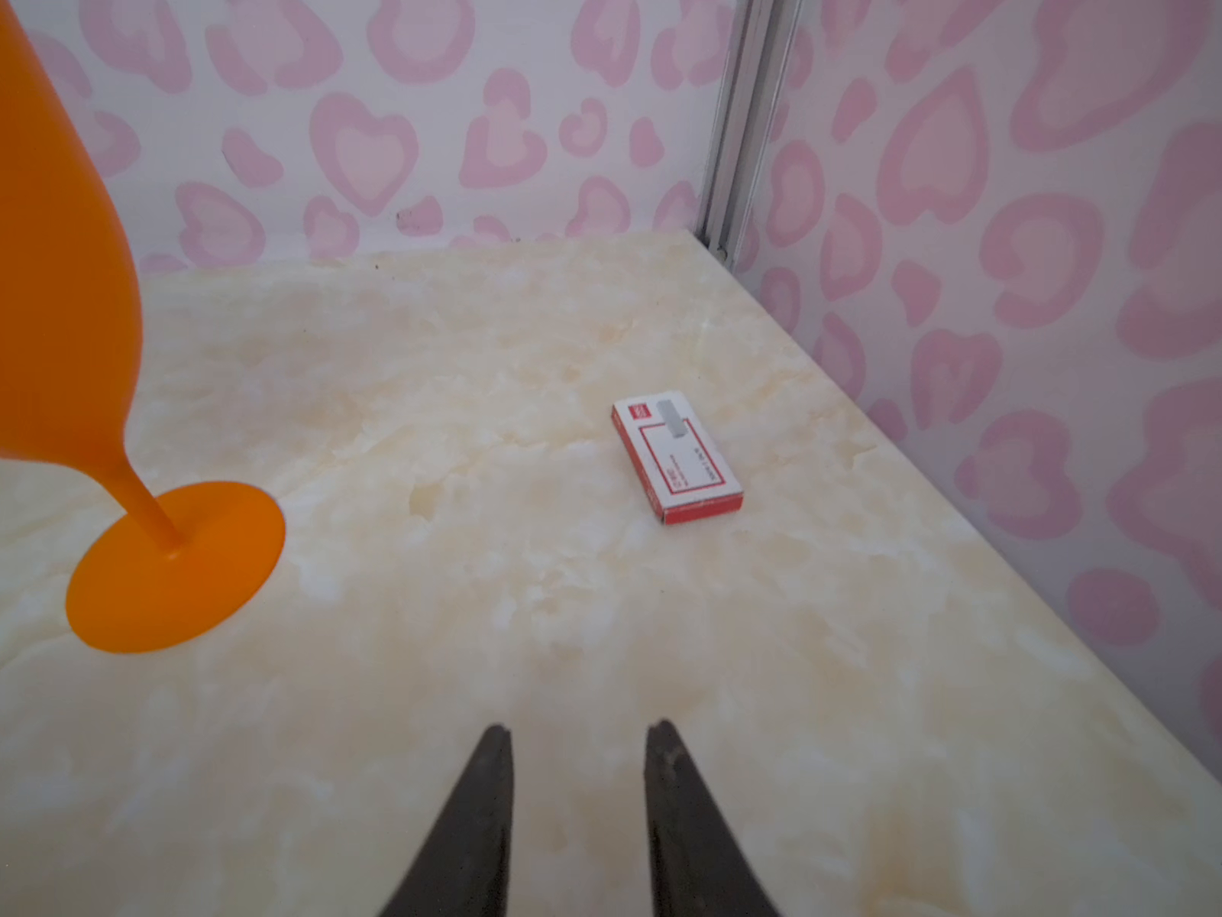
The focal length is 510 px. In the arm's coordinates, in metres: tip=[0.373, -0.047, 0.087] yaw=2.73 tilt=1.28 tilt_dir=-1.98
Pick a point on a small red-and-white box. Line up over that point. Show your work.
Small red-and-white box: pixel (694, 488)
Where the gripper would land: (571, 858)
Offset right in the picture ≈ 0.053 m
Offset up in the picture ≈ 0.126 m
Picture right, in the arm's axes = (cos(yaw), sin(yaw)) = (cos(2.73), sin(2.73)) = (-0.916, 0.400)
Picture up, in the arm's axes = (-sin(yaw), cos(yaw)) = (-0.400, -0.916)
Move = offset right · picture right + offset up · picture up = 0.053 · (-0.916, 0.400) + 0.126 · (-0.400, -0.916) = (-0.099, -0.094) m
Goal = tip + move = (0.373, -0.047) + (-0.099, -0.094) = (0.274, -0.141) m
Distance to move = √((-0.099)² + (-0.094)²) = 0.137 m
Already lined up (within 0.02 m)? 0.137 ≥ 0.02, so no
